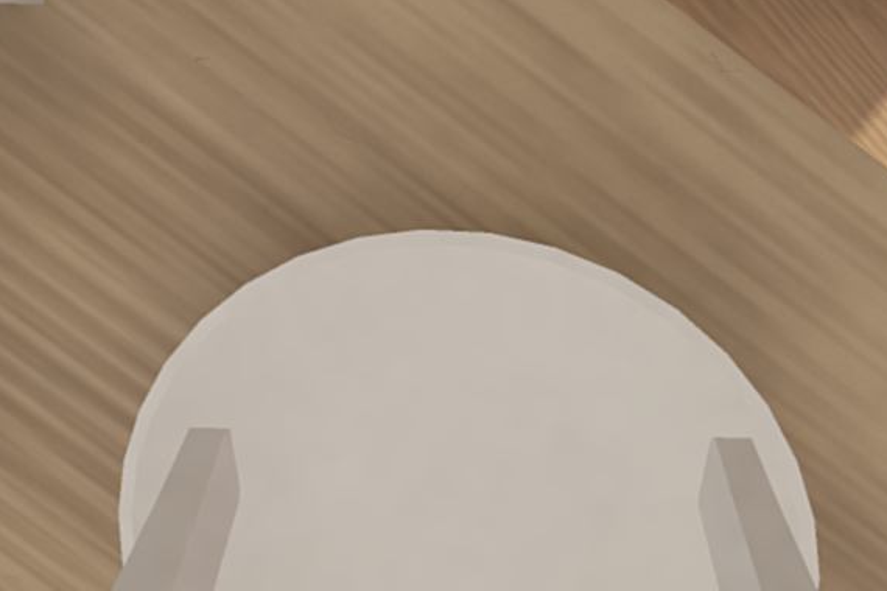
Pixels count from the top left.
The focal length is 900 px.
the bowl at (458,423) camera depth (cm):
21.6
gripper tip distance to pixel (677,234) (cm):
9.1
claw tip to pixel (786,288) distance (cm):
10.2
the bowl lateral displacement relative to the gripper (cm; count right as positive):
-0.4
